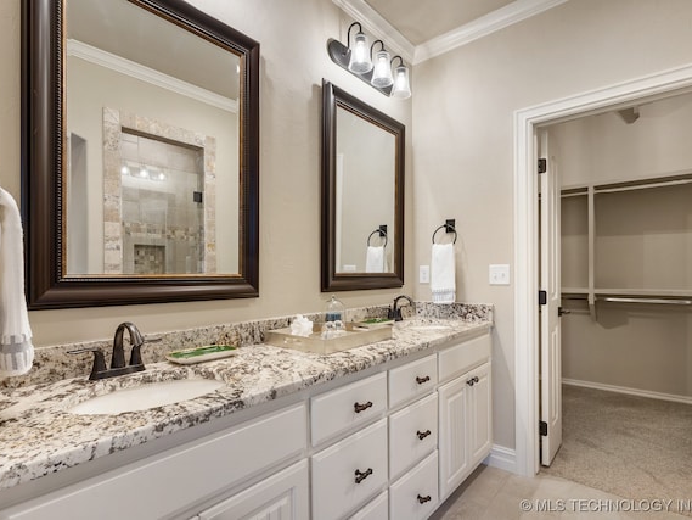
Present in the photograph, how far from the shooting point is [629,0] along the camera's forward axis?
195 centimetres

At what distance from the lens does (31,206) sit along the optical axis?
113 cm

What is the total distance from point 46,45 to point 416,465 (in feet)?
6.39

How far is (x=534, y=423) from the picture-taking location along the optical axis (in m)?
2.25

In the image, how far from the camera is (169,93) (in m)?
1.47

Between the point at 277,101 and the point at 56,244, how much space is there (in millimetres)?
1089

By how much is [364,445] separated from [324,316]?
76 centimetres

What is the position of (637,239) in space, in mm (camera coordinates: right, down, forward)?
(2647, -188, 3521)

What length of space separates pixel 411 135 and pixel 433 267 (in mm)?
953

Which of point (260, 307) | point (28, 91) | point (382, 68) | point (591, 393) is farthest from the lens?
point (591, 393)

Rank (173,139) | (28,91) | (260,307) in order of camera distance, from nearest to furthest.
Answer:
1. (28,91)
2. (173,139)
3. (260,307)

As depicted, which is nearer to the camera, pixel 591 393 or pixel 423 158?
pixel 423 158

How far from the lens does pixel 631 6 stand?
1.94m

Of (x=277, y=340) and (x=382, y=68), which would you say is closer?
(x=277, y=340)

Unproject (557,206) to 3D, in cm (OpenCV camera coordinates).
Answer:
(139, -35, 255)

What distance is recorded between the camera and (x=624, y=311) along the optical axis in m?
3.62

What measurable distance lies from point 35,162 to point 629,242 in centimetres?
426

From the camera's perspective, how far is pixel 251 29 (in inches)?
67.4

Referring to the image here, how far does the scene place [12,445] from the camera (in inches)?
28.0

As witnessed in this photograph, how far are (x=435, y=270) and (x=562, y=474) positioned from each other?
1356 millimetres

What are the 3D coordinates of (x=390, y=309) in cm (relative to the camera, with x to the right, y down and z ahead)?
(28, 31, 244)

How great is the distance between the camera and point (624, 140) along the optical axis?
351cm
